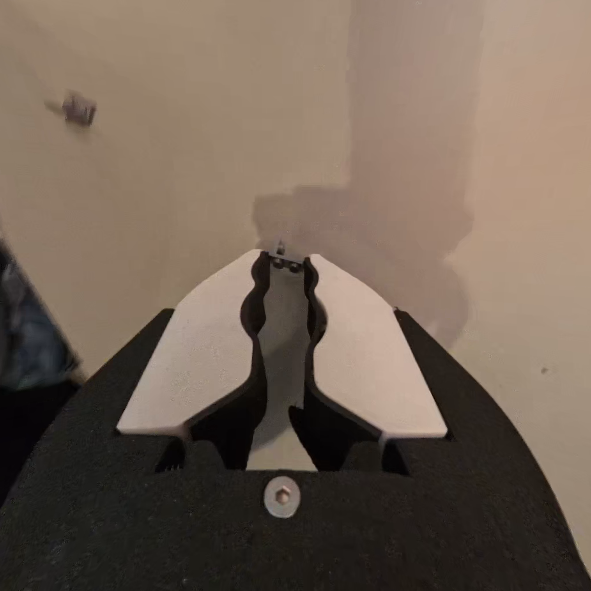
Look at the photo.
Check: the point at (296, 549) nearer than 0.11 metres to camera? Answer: Yep
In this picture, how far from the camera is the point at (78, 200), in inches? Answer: Somewhere near 6.9 inches.
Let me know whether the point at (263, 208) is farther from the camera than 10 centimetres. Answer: Yep
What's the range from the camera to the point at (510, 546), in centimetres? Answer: Depth: 4.8 centimetres.
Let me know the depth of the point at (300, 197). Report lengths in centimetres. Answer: Maybe 15.1 centimetres.
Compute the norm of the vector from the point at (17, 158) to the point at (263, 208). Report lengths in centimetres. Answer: 15.1 centimetres or so.
